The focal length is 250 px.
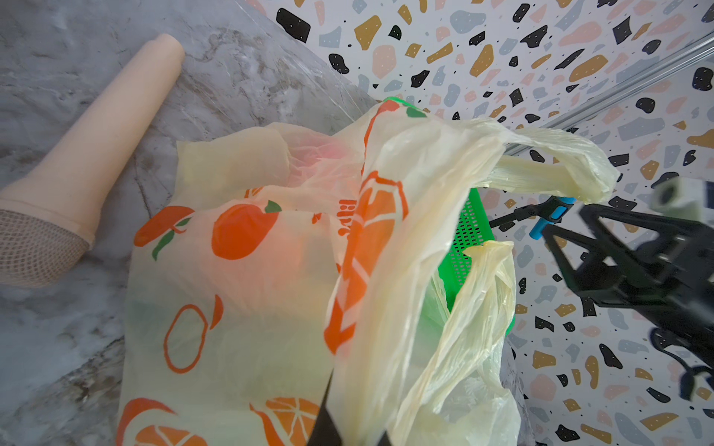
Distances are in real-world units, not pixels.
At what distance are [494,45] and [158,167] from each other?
0.60 m

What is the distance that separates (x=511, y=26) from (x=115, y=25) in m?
0.59

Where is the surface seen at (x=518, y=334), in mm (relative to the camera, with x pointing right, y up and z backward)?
(464, -260, -701)

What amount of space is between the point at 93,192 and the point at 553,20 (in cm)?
70.3

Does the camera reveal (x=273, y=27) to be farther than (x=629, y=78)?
No

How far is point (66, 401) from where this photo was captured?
6.21 inches

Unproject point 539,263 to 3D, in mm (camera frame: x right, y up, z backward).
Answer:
(514, -72, -689)

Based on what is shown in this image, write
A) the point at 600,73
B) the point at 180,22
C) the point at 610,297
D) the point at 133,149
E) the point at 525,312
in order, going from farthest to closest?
1. the point at 525,312
2. the point at 600,73
3. the point at 180,22
4. the point at 610,297
5. the point at 133,149

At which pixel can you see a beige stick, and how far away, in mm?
(96, 147), 178 mm

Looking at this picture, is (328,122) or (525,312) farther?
(525,312)

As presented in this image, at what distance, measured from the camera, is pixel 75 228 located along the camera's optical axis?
15.3 centimetres

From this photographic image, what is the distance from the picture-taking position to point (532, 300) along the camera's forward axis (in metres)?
0.69

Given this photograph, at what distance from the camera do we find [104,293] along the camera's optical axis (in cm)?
18.3

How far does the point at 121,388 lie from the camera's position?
0.575ft

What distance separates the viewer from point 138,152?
0.22 meters

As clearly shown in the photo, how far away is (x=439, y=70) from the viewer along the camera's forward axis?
20.68 inches

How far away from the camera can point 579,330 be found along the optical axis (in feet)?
2.01

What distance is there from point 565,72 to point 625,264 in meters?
0.54
